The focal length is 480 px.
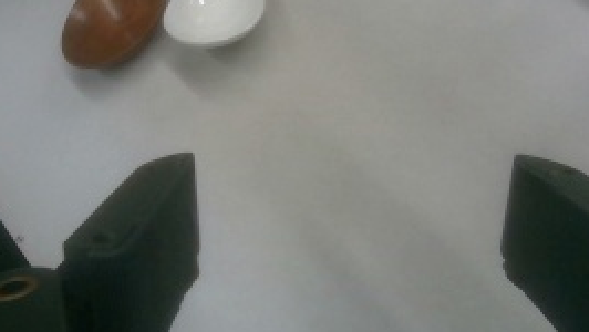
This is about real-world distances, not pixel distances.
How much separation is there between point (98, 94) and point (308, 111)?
0.306 ft

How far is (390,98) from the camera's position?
197mm

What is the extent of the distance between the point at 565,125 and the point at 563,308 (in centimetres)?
12.7

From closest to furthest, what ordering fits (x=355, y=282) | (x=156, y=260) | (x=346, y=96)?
(x=156, y=260)
(x=355, y=282)
(x=346, y=96)

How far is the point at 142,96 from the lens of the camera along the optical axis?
0.21m

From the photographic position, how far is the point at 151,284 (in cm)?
7.6

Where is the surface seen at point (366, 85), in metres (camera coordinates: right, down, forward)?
(0.030, -0.034, 0.200)

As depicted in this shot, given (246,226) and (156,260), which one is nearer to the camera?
(156,260)

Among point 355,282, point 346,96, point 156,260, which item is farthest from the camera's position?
point 346,96

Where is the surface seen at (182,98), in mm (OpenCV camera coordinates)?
(-48, -29, 207)

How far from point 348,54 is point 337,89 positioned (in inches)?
0.72

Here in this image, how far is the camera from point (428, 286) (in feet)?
0.56

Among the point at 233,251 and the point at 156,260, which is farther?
the point at 233,251

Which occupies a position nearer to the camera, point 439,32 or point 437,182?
point 437,182

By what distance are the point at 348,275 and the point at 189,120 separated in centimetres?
9.1

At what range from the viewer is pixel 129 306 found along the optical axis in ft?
0.22

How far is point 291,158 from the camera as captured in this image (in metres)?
0.19

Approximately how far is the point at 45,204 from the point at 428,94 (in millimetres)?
161

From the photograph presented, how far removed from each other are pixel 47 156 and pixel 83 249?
0.508 feet

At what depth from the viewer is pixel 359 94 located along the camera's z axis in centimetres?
19.9

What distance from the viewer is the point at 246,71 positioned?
0.684 feet

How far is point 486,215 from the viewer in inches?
6.92

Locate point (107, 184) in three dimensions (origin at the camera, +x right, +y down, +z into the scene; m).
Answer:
(-0.075, 0.007, 0.195)
